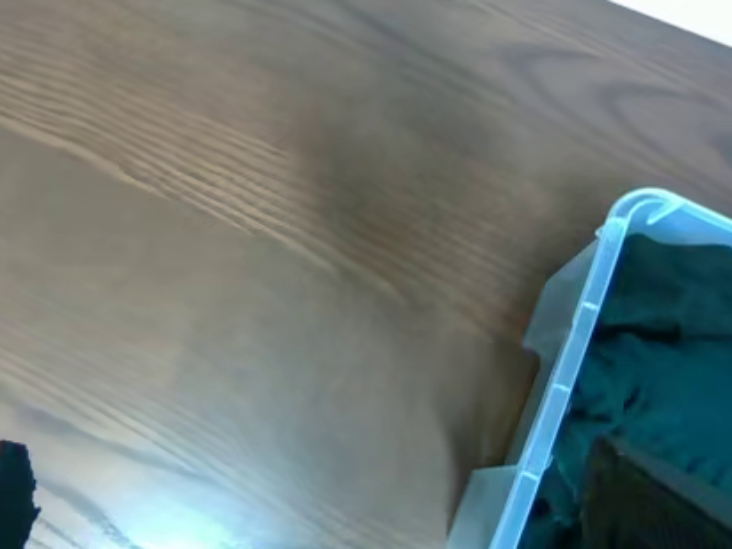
Question: Which sits in front relative to the camera, point (446, 455) or point (530, 462)?
Answer: Point (530, 462).

Question: What's the distance from my viewpoint to point (672, 493) in millimetres? A rough figure will do.
Answer: Approx. 78 millimetres.

Question: Determine whether point (329, 320) or point (612, 38) is closer to the camera.
Answer: Point (329, 320).

Question: Looking at this photo, is point (237, 503) or point (262, 25) farther from where the picture was taken?
Answer: Point (262, 25).

